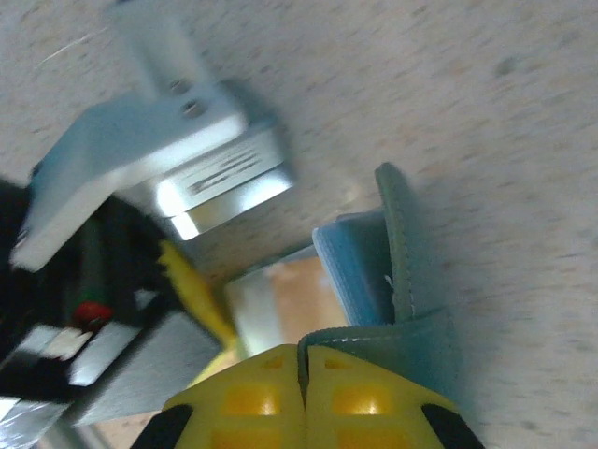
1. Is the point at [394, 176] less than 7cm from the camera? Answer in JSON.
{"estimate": false}
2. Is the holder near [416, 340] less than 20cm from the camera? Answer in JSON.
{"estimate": true}
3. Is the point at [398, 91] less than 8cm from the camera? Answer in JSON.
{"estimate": false}
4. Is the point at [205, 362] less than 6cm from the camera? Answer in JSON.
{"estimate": false}
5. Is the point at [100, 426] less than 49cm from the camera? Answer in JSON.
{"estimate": true}
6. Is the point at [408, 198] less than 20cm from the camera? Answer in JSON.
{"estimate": true}
